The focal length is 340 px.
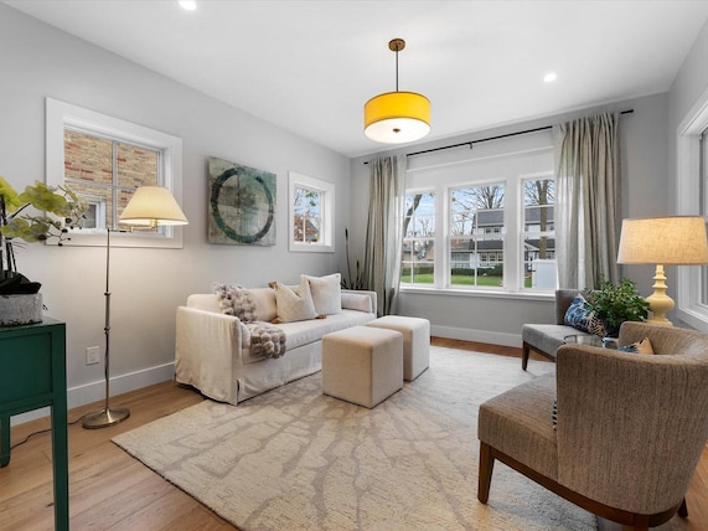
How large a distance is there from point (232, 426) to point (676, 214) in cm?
400

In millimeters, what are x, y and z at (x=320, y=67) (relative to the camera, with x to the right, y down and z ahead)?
(-284, -1683, 2894)

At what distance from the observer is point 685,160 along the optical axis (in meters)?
2.85

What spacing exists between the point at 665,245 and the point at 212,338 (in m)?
2.91

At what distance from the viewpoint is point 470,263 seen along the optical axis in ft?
15.0

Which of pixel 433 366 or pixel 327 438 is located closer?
pixel 327 438

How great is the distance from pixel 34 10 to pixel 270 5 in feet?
5.06

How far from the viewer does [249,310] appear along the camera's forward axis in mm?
2972

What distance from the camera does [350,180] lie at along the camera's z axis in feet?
17.7

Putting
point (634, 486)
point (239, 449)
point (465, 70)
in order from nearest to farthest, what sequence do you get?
point (634, 486) → point (239, 449) → point (465, 70)

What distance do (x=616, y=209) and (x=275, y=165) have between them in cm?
373

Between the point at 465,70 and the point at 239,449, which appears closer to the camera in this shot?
the point at 239,449

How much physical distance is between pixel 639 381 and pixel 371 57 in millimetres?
2754

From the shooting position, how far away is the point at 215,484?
1.61 m

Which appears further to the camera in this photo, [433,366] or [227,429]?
[433,366]

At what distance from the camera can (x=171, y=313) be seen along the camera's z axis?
3057 mm

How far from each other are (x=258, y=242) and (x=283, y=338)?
4.85ft

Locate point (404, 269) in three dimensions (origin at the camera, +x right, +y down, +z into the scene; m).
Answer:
(0.77, 0.06, 5.12)

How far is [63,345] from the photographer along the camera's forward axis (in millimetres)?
1205

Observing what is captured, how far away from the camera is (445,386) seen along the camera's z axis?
2.80 meters

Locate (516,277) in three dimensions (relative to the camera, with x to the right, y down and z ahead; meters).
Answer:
(2.00, 0.14, 4.13)

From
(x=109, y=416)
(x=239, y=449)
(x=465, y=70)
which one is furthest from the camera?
(x=465, y=70)

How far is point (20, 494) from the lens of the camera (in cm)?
156
